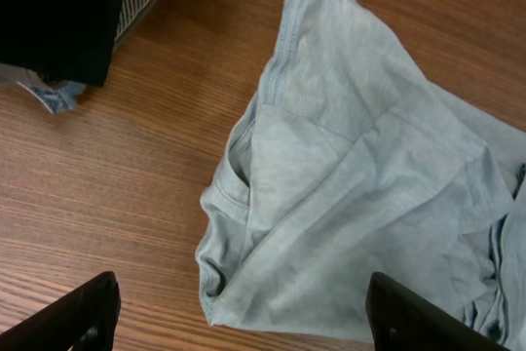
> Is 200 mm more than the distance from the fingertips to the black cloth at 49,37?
Yes.
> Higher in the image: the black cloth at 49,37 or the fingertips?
The black cloth at 49,37.
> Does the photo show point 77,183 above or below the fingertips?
Above.
